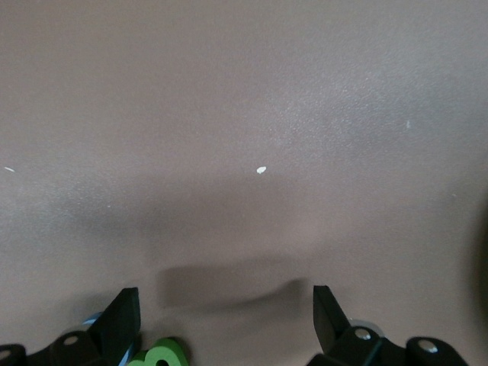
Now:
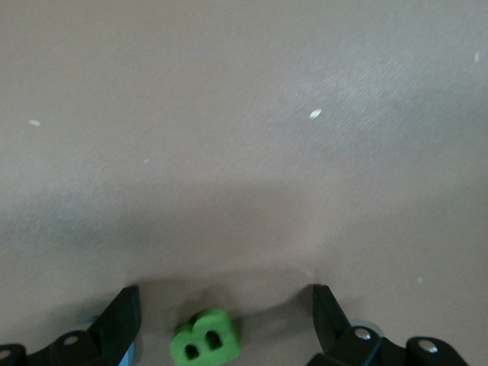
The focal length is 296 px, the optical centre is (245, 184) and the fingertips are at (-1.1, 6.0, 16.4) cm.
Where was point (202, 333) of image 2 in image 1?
[153, 361]
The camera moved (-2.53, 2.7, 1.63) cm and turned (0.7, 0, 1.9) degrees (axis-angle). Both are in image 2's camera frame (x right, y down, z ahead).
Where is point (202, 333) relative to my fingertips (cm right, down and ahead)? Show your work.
In image 1: (153, 361)
Lens distortion: small
With the camera's turn undone = (153, 361) rotated by (-0.7, 0, -1.9) degrees = (158, 369)
Disparity in x = 158 − 202 = -44 px
Pixels from centre = 158 − 245 = -87 px
Depth = (focal length × move right − pixels from centre × move ahead) / disparity = (296 × (-2.53) − (-87) × 1.63) / (-44) = (-748.88 − (-141.81)) / (-44) = -607.07 / (-44) = 13.8 cm
Right of the camera = (x − centre x) × depth / focal length = (202 − 245) × 13.8 / 296 = -2.0 cm
Down from the camera = (y − centre y) × depth / focal length = (333 − 184) × 13.8 / 296 = 6.9 cm
Offset = (right, down, depth) − fingertips = (-2.0, 6.9, 13.8) − (-1.1, 6.0, 16.4) = (-0.9, 0.9, -2.6) cm
Between the fingers? maybe
